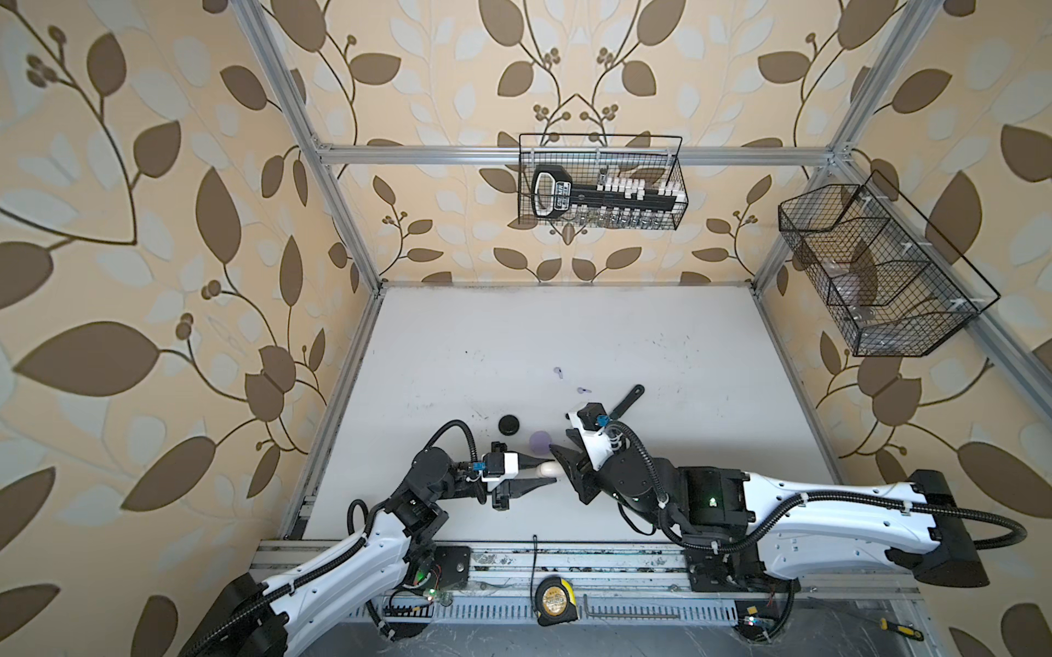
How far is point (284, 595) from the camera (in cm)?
46.0
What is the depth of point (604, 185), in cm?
83.4
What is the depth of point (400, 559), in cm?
59.3
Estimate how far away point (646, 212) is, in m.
0.873
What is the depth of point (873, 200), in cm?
79.7
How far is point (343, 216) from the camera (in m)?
1.055
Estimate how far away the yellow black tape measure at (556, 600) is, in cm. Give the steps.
True size ≈ 7.4 cm
Opposite edges: (534, 600), (577, 600)
Apparent size = 577 - 534 = 43 px
Focal length ≈ 400 px
Depth = focal length · true size / apparent size = 400 · 7.4 / 43 = 68.8 cm
